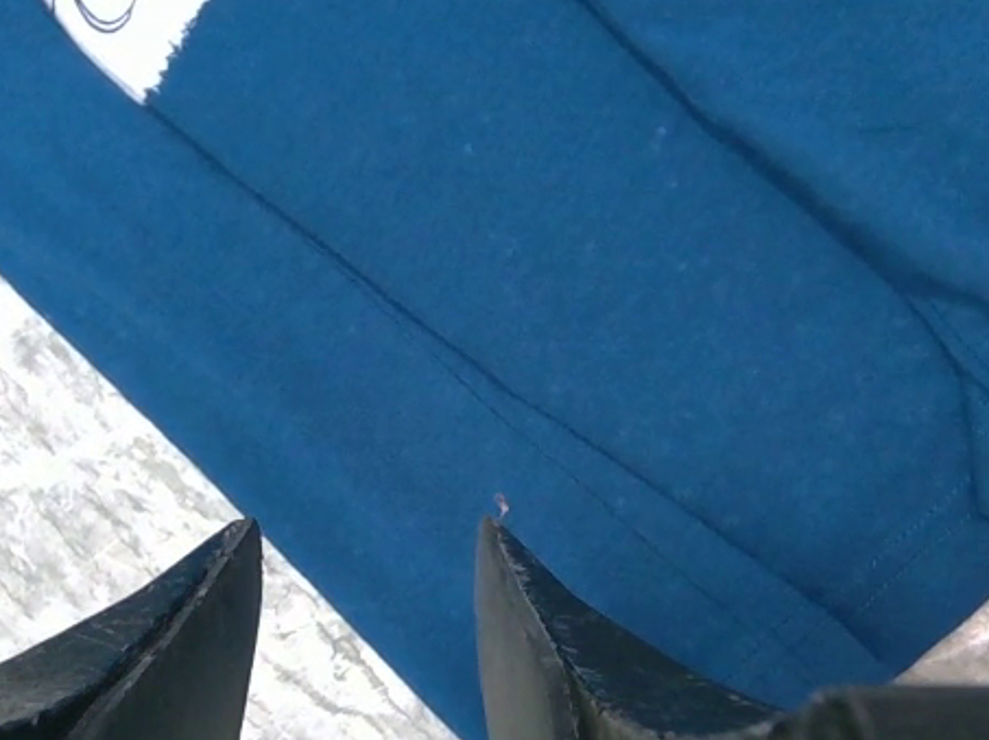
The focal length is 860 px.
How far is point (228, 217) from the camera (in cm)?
25.4
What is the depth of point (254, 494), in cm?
26.0
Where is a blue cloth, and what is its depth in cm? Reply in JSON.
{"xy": [413, 254], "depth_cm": 24.1}
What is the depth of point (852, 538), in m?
0.22
